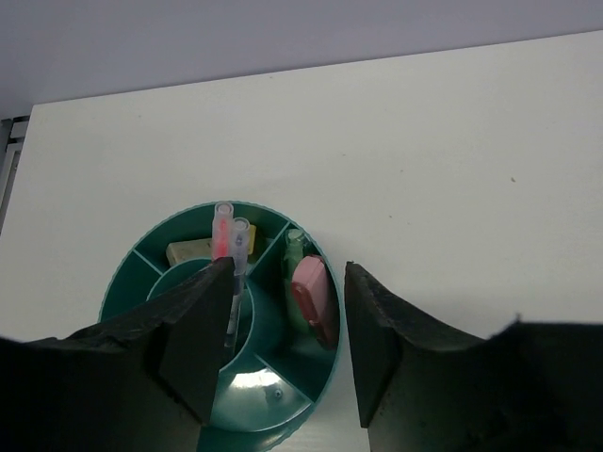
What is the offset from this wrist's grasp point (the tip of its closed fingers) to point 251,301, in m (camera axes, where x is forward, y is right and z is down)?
(0.046, -0.021, 0.022)

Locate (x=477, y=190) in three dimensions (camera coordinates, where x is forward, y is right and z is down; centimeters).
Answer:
(31.4, 15.0, -3.3)

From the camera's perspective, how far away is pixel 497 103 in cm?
33.9

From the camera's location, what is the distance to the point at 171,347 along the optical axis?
0.083 metres

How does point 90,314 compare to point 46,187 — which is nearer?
point 90,314

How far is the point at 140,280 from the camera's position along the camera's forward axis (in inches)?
9.54

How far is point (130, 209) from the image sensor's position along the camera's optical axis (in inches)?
14.14

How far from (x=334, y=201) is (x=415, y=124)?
107mm

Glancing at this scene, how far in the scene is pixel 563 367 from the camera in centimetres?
3.2

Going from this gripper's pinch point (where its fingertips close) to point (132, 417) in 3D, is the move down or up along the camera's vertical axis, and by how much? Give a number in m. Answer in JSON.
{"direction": "down", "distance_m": 0.018}

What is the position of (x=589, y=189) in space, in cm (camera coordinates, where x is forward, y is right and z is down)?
(30.0, 23.6, -3.3)

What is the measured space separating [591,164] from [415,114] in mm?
152

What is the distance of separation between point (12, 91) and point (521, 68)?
1.743 feet

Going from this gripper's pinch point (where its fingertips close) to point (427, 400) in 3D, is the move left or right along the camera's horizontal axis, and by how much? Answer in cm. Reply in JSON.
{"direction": "right", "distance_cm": 2.5}

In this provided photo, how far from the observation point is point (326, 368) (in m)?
0.213

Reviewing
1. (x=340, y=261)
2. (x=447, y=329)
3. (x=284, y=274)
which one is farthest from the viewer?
(x=340, y=261)

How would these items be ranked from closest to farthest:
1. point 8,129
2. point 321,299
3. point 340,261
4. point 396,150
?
point 321,299 < point 340,261 < point 396,150 < point 8,129

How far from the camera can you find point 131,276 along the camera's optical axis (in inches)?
9.37

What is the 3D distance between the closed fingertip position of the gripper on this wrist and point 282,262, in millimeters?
85

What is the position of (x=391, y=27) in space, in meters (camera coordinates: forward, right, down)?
(0.339, 0.083, -0.187)

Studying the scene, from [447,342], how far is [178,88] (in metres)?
0.408

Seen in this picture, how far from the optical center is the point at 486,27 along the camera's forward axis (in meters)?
0.342

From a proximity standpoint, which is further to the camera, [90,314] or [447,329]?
[90,314]

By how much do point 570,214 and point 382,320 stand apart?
0.956 feet

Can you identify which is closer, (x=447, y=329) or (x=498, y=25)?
(x=447, y=329)

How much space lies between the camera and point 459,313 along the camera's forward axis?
0.284 metres

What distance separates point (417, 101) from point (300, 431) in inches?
12.02
